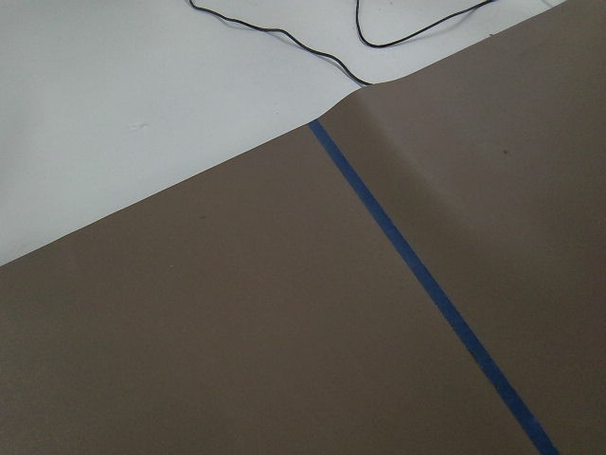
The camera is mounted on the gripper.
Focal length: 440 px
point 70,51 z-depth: 25 inches
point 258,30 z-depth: 25 inches
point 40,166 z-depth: 21 inches
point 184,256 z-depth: 14 inches
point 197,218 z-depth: 14 inches
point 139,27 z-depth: 26 inches
